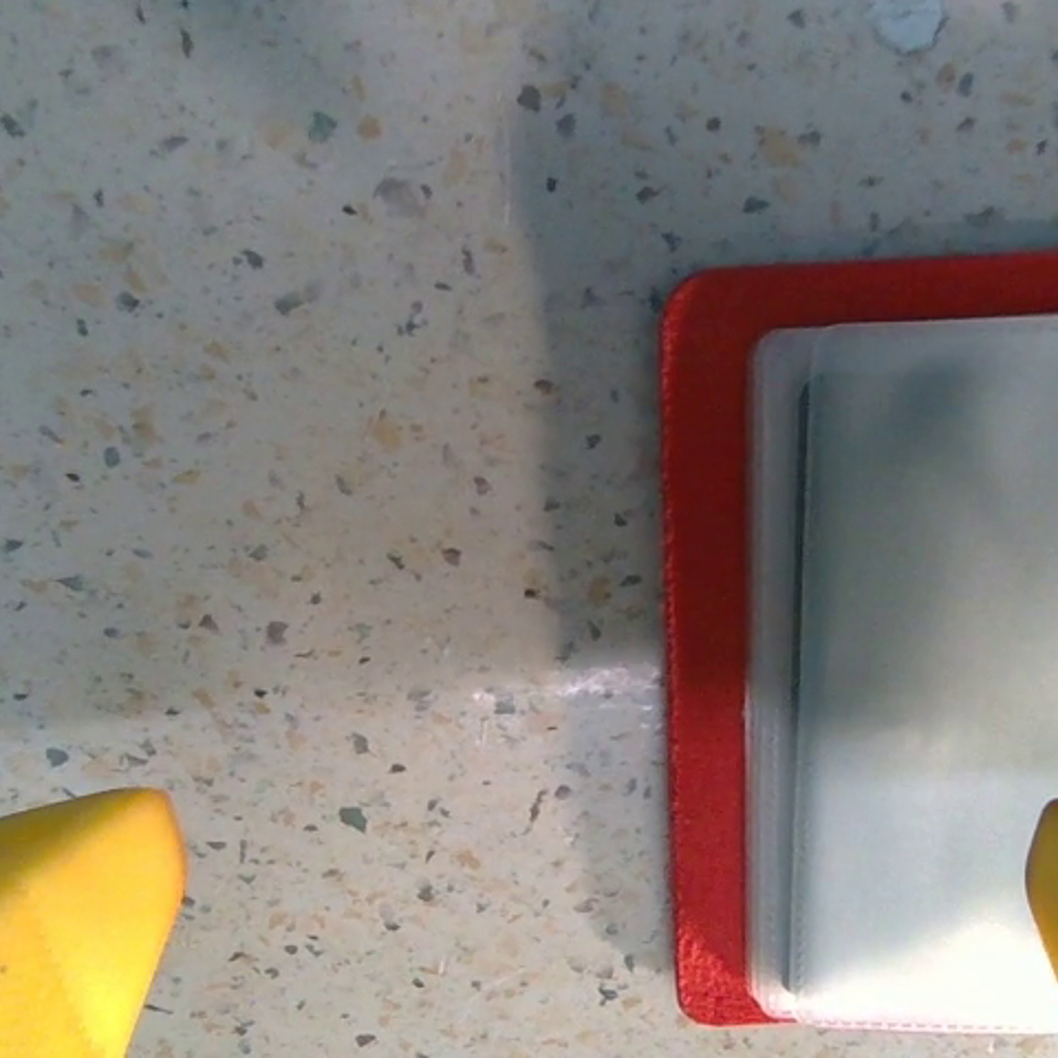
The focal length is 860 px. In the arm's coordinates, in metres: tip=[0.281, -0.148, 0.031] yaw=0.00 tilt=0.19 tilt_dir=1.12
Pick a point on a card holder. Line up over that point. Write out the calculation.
Card holder: pixel (706, 662)
Spot straight below the gripper: (589, 738)
Offset right in the image ≈ 0.014 m
Offset up in the image ≈ 0.012 m
Image right, in the arm's axes = (cos(yaw), sin(yaw)) = (cos(0.00), sin(0.00)) = (1.000, 0.000)
Image up, in the arm's axes = (-sin(yaw), cos(yaw)) = (0.000, 1.000)
Move = offset right × image right + offset up × image up = 0.014 × (1.000, 0.000) + 0.012 × (0.000, 1.000) = (0.014, 0.012) m
New position = tip + move = (0.281, -0.148) + (0.014, 0.012) = (0.295, -0.136) m
Distance to move = √(0.014² + 0.012²) = 0.018 m
Lined up already (within 0.02 m)? 0.018 < 0.02, so yes
